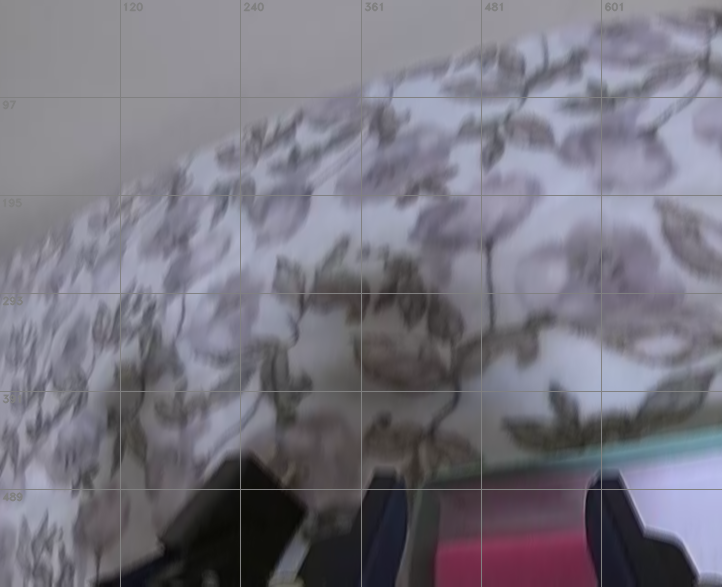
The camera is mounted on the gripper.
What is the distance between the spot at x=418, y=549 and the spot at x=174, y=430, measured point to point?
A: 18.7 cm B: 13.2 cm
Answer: A
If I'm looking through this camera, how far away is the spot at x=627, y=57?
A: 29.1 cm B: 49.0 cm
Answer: A
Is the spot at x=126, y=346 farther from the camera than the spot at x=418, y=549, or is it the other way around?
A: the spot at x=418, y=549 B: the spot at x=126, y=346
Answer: B
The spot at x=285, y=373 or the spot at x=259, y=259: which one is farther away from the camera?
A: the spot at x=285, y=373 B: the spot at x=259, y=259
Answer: B
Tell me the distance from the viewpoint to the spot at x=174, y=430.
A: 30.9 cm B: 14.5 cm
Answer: A
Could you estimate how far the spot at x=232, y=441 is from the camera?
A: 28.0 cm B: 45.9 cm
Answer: A
